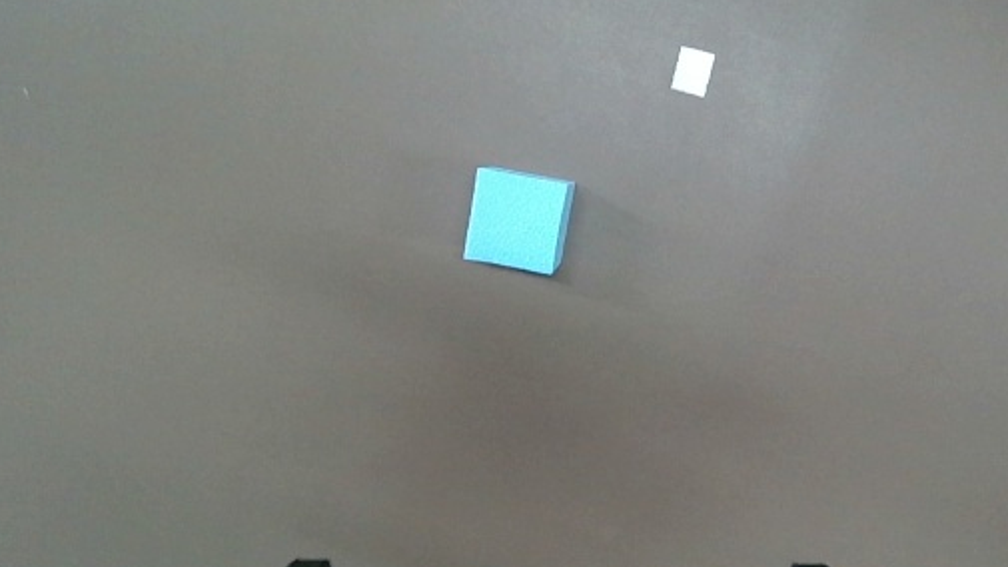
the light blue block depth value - 20 in.
